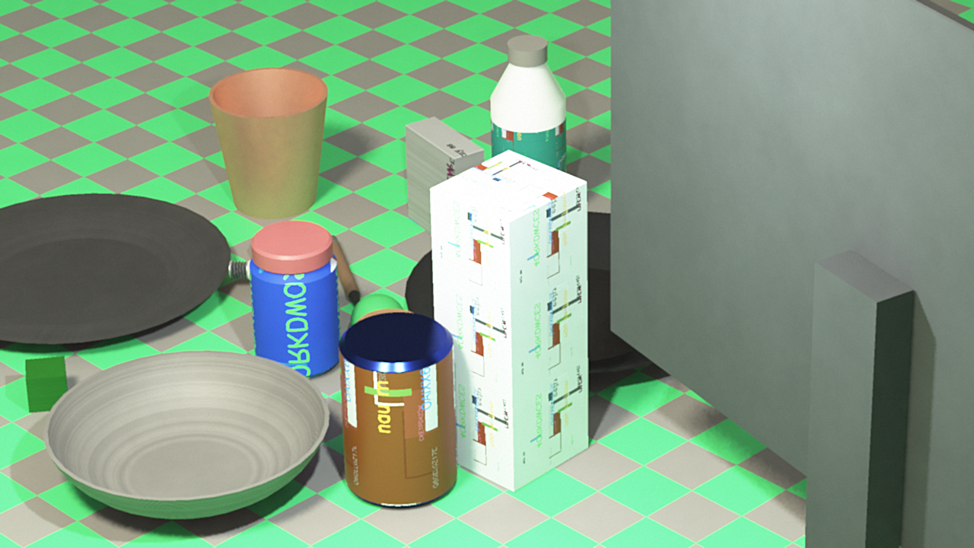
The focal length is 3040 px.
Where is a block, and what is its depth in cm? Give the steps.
Position in the image: (45, 382)
Opposite edges: (43, 357), (49, 410)
Apparent size = sqrt((49 - 43)^2 + (410 - 357)^2) = 53 px
True size ≈ 3.7 cm
Distance = focal length * true size / apparent size = 3040 * 3.7 / 53 = 212.2 cm
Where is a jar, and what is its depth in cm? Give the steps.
Position in the image: (295, 296)
Opposite edges: (290, 220), (298, 372)
Apparent size = sqrt((298 - 290)^2 + (372 - 220)^2) = 152 px
True size ≈ 10.5 cm
Distance = focal length * true size / apparent size = 3040 * 10.5 / 152 = 210.0 cm
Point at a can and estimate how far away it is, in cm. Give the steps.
Position in the image: (398, 409)
Opposite edges: (394, 312), (402, 507)
Apparent size = sqrt((402 - 394)^2 + (507 - 312)^2) = 195 px
True size ≈ 12.7 cm
Distance = focal length * true size / apparent size = 3040 * 12.7 / 195 = 198.0 cm
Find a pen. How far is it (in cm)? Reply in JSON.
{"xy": [345, 274], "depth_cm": 224.0}
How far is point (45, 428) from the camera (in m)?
1.996
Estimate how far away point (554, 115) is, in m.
2.266
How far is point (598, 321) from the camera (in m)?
2.184
